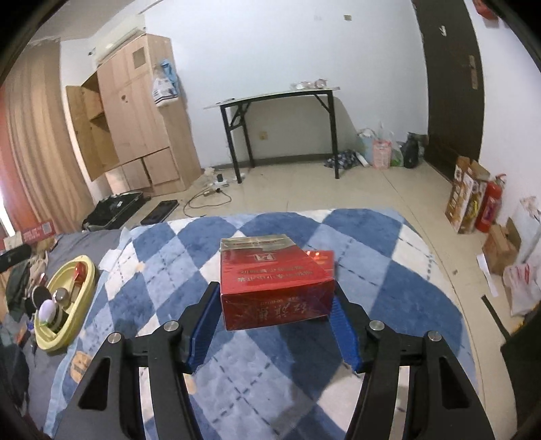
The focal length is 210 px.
how far apart the red cigarette box near (274,287) and point (382,141)
Use feet. Answer "not visible" if you can't see it.
Answer: 6.3 ft.
In terms of depth, which comes first from the camera: point (303,85) or point (206,371)?
Answer: Point (206,371).
